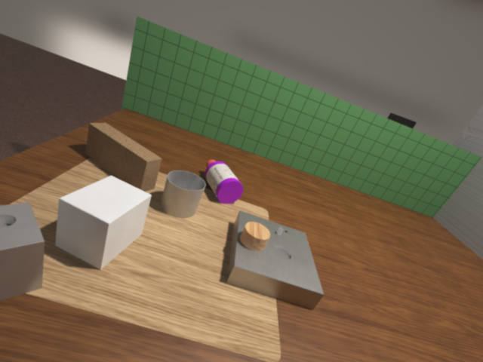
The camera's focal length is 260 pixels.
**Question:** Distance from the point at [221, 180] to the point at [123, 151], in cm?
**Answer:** 21.6

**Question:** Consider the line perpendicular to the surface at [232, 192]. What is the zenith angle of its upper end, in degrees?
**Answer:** 90

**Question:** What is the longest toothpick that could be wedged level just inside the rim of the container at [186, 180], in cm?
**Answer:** 7.5

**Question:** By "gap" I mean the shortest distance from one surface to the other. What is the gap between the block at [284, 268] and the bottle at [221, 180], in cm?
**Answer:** 7.4

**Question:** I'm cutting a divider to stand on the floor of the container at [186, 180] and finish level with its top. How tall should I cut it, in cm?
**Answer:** 6.3

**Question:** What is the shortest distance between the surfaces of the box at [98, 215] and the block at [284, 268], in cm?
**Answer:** 15.6

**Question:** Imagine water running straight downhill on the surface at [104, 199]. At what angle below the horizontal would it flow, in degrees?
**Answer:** 0

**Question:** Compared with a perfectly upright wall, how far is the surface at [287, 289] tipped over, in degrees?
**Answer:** 0

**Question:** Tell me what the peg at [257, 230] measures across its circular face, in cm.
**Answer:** 4.7

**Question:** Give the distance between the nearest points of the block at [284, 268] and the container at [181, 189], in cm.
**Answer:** 8.5

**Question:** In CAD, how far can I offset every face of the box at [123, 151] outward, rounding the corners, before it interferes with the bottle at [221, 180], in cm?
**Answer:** 12.9

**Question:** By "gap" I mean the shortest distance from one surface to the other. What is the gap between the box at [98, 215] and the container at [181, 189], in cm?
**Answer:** 7.9

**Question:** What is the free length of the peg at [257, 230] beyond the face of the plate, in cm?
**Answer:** 2.7

